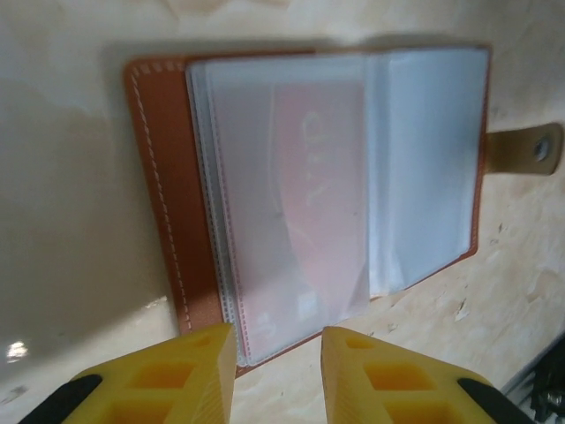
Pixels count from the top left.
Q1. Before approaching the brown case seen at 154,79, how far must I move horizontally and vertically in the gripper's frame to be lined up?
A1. left by 0.031 meters and up by 0.064 meters

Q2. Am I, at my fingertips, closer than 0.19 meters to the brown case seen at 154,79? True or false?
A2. true

